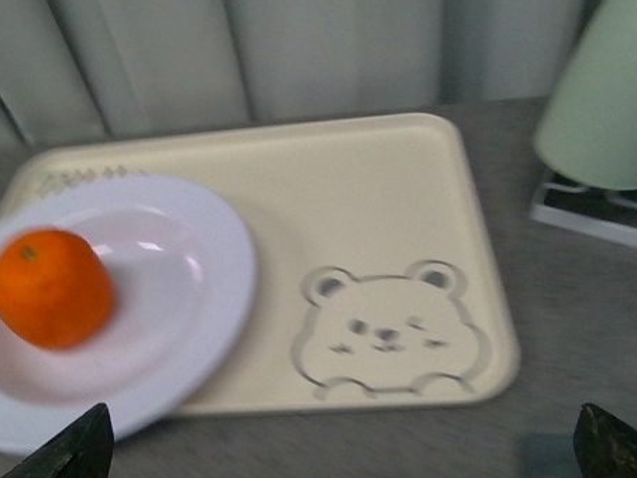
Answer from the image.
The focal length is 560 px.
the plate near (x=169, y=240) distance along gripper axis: 31 cm
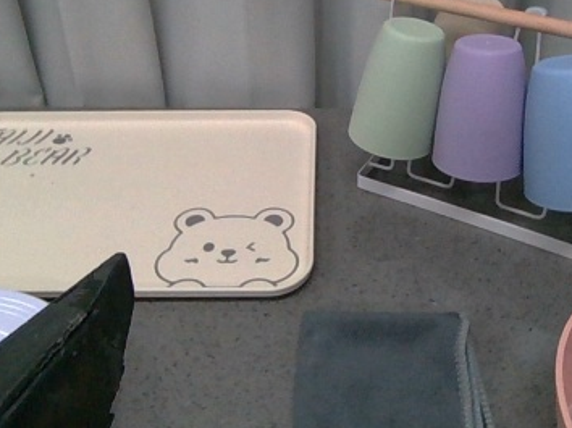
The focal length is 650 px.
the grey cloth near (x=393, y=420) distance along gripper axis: 17 cm
